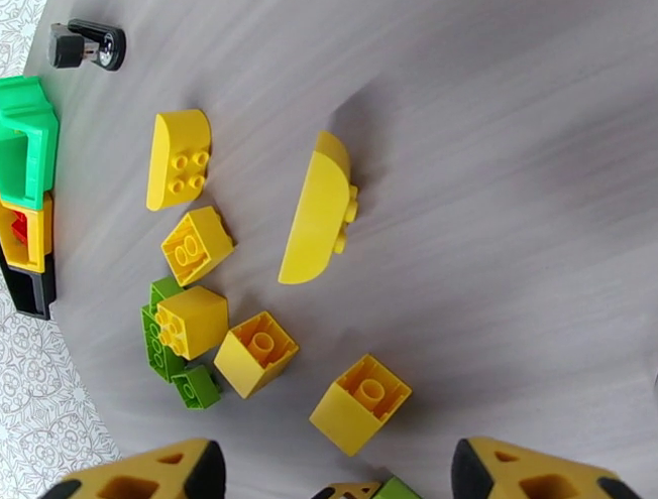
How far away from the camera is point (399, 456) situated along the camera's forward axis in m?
0.23

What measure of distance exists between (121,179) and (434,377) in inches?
11.65

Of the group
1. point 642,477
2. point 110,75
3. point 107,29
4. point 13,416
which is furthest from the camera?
point 13,416

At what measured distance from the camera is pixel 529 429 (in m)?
0.17

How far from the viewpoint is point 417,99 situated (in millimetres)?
166

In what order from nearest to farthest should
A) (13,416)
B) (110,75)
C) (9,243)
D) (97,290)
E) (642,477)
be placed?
(642,477), (110,75), (97,290), (9,243), (13,416)

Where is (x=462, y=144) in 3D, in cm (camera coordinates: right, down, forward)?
(5.3, -4.2, 16.1)

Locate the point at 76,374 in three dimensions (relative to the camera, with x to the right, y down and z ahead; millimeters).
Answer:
(-515, 250, 716)

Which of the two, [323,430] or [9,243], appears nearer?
[323,430]

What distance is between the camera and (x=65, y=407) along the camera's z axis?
673mm

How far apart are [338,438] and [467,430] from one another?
67 mm

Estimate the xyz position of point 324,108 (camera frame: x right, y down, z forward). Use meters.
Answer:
(-0.003, -0.067, 0.194)

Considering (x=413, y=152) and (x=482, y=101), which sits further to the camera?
(x=413, y=152)

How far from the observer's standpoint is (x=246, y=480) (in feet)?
1.17

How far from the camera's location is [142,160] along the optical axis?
0.30 m

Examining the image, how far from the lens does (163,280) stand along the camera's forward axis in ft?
0.99

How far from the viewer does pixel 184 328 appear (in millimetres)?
255

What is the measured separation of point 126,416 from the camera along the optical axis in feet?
1.74

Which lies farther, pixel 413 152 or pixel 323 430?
pixel 323 430

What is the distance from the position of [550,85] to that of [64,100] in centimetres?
48.2

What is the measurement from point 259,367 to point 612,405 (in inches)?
7.18

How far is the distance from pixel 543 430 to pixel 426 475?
0.270 ft

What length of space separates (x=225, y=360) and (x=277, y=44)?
7.15 inches
